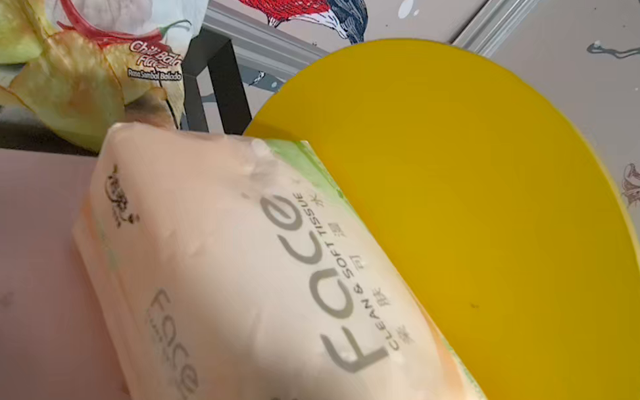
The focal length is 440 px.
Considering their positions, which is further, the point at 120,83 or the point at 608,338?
the point at 120,83

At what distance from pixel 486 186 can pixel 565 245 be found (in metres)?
0.029

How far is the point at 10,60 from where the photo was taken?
0.710ft

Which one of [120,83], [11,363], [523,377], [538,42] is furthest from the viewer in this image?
[538,42]

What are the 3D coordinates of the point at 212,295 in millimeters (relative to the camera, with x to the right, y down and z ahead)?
(-27, 22, 109)

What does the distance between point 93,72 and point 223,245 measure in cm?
17.8

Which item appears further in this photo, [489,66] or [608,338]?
[489,66]

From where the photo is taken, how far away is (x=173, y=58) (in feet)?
0.931

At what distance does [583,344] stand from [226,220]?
11.1 centimetres

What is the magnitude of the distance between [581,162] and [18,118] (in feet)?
0.808

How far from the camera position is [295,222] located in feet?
0.428

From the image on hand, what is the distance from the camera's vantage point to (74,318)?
14.2cm

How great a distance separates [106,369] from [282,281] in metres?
0.072

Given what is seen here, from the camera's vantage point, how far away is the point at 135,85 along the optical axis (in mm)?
271

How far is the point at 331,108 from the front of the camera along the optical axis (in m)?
0.199

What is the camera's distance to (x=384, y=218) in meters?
0.180

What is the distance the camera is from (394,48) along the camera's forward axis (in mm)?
179

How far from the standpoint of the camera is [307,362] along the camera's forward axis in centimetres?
10.1

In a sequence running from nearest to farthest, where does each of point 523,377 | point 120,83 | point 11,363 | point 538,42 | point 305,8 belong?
point 11,363
point 523,377
point 120,83
point 305,8
point 538,42

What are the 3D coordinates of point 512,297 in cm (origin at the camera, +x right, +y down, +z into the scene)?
(6.2, 3.0, 14.8)

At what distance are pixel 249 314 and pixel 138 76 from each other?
0.713 ft

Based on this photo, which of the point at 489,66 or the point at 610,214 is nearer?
the point at 610,214

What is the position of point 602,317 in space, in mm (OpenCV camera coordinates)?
(82, 32, 133)
